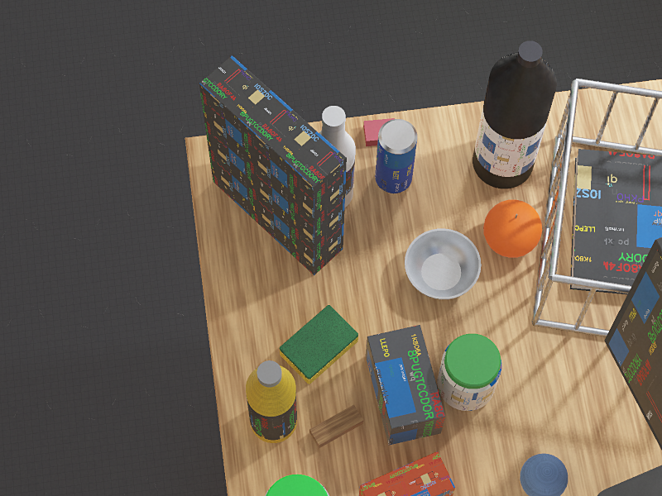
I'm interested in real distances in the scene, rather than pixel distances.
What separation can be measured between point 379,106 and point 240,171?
1062 millimetres

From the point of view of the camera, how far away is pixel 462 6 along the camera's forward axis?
319.4 cm

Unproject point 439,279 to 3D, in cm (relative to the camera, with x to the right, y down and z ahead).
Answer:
(15.1, 4.4, 215.4)

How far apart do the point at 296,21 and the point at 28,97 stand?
56.1 cm

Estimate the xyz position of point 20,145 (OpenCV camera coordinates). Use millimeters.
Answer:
(-611, -203, 3061)

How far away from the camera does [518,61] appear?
195.6 centimetres

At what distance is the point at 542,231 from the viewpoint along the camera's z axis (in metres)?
2.188

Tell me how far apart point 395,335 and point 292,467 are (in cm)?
22.1

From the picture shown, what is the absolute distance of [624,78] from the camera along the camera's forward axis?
10.273 ft

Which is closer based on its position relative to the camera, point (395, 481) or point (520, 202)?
point (395, 481)

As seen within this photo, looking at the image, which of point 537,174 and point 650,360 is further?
point 537,174

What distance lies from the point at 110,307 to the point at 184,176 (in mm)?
303

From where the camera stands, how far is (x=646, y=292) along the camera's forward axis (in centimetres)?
177.4

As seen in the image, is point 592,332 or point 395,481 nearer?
point 395,481

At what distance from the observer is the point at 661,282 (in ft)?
5.636

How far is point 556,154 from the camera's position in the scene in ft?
7.157

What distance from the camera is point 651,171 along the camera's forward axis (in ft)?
7.193

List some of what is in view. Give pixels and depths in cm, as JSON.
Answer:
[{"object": "jar", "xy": [469, 372], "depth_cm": 199.6}, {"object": "block", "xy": [336, 426], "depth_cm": 205.8}]
